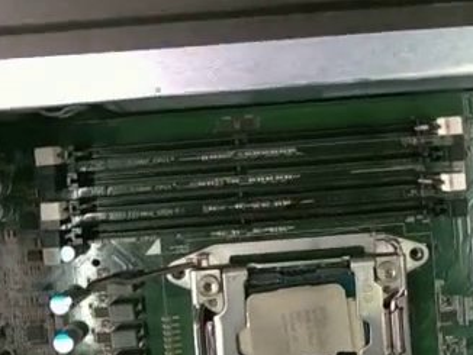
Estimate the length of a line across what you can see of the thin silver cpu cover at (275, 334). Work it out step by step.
Physical size ~ 8.3 cm
Endpoints: (194, 341), (408, 323)
Size in pixels = sqrt((408 - 194)**2 + (341 - 323)**2) = 215 px
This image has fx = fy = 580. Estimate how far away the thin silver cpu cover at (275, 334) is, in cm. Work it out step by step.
Depth = focal length * physical size / size in pixels = 580 * 8.3 / 215 = 22.4 cm
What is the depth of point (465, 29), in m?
0.077
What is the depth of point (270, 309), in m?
0.219
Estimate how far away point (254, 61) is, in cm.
7.7
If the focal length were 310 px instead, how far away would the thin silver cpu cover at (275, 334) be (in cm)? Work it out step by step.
Depth = focal length * physical size / size in pixels = 310 * 8.3 / 215 = 12.0 cm
